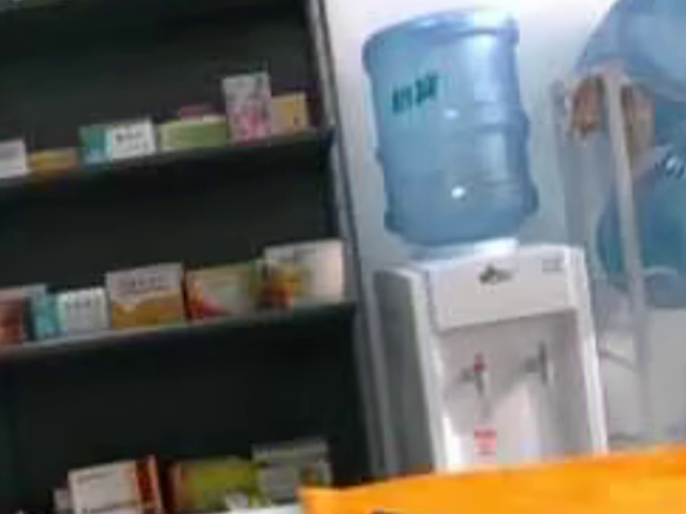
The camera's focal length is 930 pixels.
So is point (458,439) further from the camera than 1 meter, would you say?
Yes
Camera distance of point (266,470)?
The depth is 1.83 meters.
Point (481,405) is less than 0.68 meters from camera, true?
No
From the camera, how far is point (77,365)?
It's roughly 1.88 meters from the lens.
